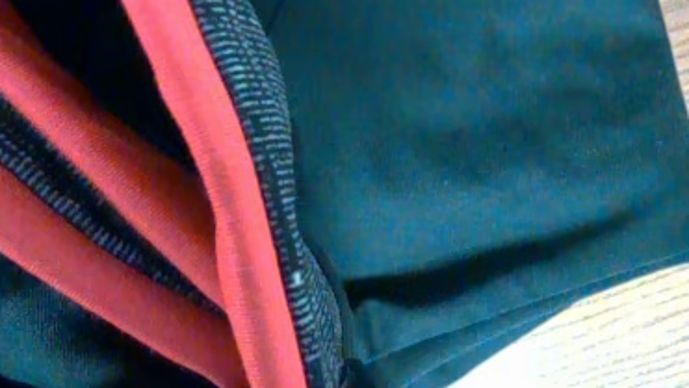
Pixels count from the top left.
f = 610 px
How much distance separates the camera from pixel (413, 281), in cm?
18.0 cm
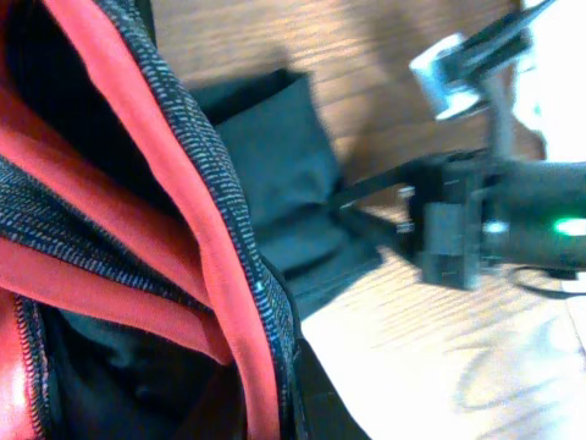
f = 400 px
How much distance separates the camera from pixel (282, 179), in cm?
27.2 cm
